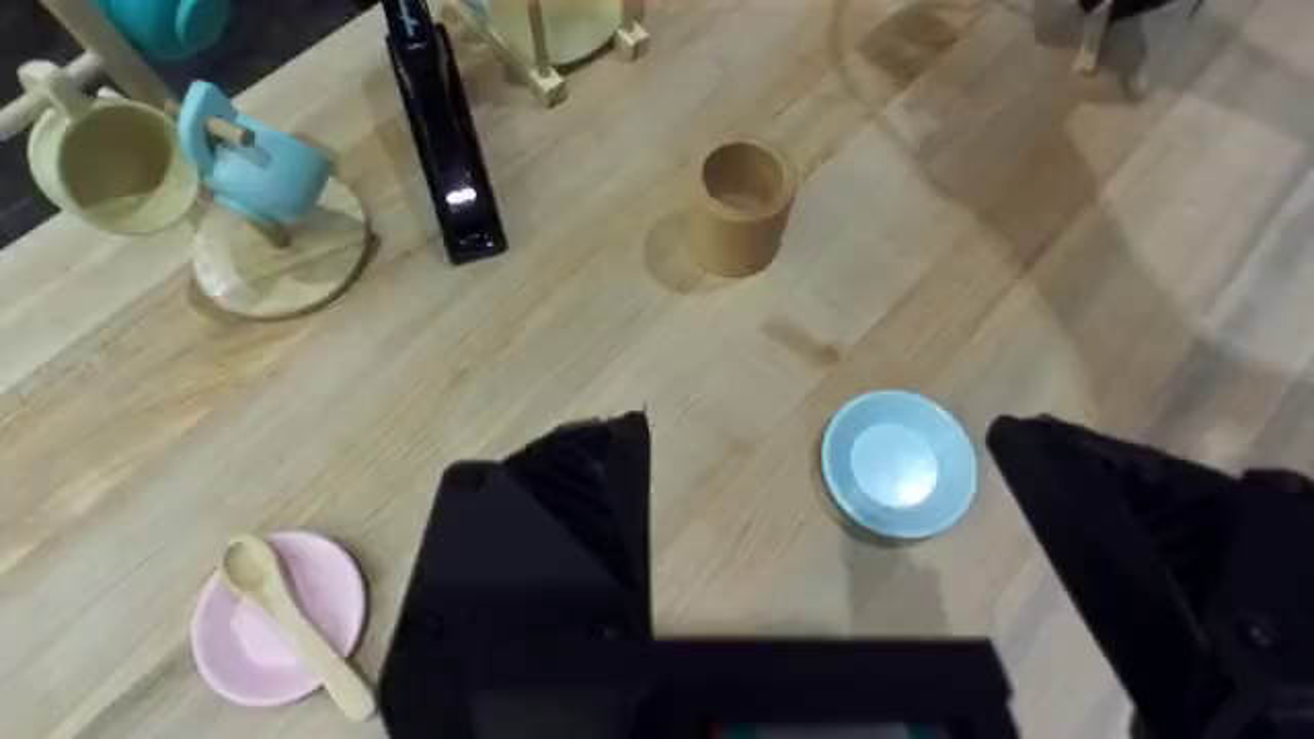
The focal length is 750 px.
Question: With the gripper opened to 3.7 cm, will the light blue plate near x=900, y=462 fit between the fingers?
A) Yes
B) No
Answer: B

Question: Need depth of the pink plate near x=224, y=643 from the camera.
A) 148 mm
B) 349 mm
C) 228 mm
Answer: B

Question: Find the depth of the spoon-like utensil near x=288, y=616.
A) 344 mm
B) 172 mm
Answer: A

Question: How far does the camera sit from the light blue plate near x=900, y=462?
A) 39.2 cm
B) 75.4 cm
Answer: A

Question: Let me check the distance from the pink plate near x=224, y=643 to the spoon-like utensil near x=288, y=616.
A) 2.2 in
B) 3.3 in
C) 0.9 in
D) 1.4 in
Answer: D

